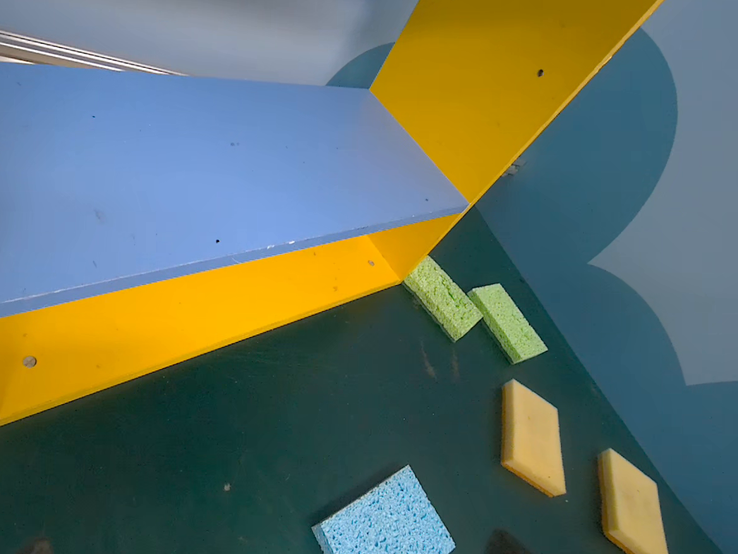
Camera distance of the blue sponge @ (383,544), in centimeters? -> 36 cm
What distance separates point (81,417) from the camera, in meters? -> 0.29 m
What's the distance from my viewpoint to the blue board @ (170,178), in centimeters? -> 29 cm
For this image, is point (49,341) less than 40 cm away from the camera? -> yep
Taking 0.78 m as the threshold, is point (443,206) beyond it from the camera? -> nope
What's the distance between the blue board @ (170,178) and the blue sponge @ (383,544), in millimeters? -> 327 mm
